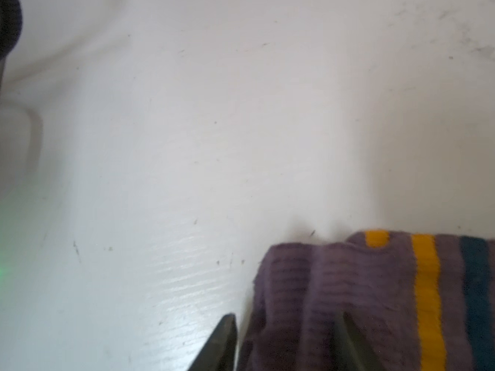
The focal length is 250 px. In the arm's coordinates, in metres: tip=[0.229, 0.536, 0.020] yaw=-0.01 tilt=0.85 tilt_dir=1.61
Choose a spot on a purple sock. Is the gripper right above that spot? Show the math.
Purple sock: at (363, 286)
Where the gripper would land: (280, 329)
Error right in the image ~ 0.032 m
Error up in the image ~ 0.014 m
Image right, in the arm's axes = (cos(yaw), sin(yaw)) = (cos(-0.01), sin(-0.01)) = (1.000, -0.010)
Image up, in the arm's axes = (-sin(yaw), cos(yaw)) = (0.010, 1.000)
Move = error right * image right + error up * image up = 0.032 * (1.000, -0.010) + 0.014 * (0.010, 1.000) = (0.032, 0.014) m
Target = tip + move = (0.229, 0.536) + (0.032, 0.014) = (0.261, 0.550) m
Distance to move = sqrt(0.032**2 + 0.014**2) = 0.035 m
Lined up (within 0.02 m)? 0.035 >= 0.02, so no
